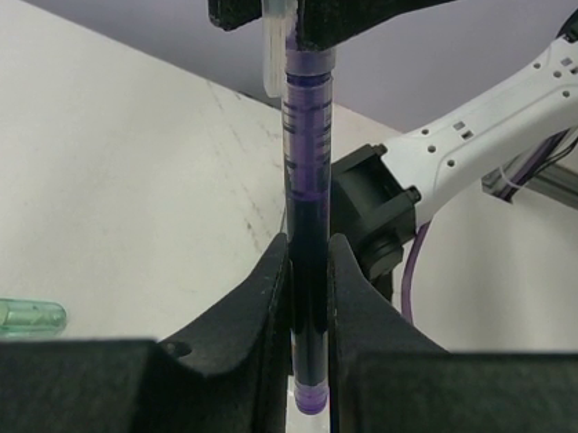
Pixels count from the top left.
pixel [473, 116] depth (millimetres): 405
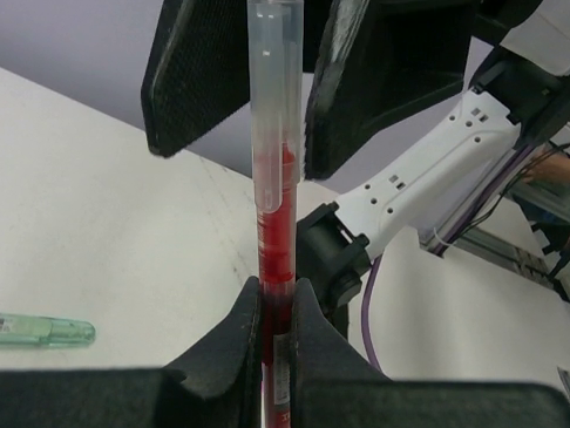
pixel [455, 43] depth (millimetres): 127
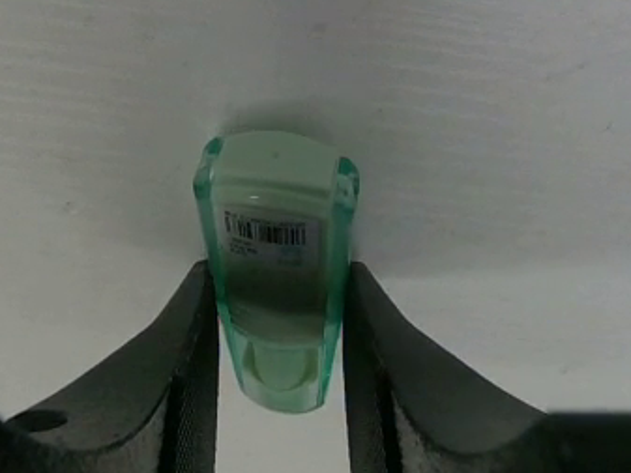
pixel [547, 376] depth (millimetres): 191
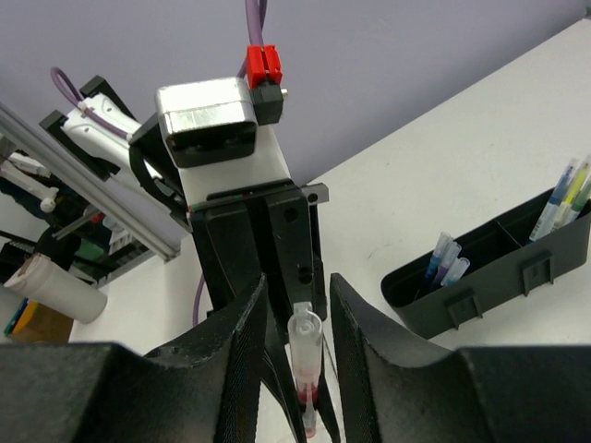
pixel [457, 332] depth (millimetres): 457
